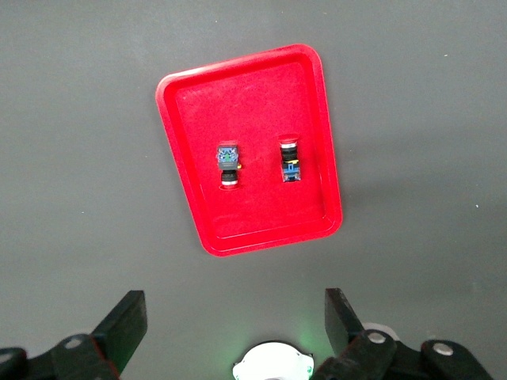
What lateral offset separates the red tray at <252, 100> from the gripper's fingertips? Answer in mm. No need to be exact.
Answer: right by 4 millimetres
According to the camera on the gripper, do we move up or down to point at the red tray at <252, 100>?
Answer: up
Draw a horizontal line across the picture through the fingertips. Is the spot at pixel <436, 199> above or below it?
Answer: above
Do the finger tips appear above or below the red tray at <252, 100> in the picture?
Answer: below
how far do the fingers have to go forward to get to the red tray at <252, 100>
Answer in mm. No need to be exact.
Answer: ~366 millimetres
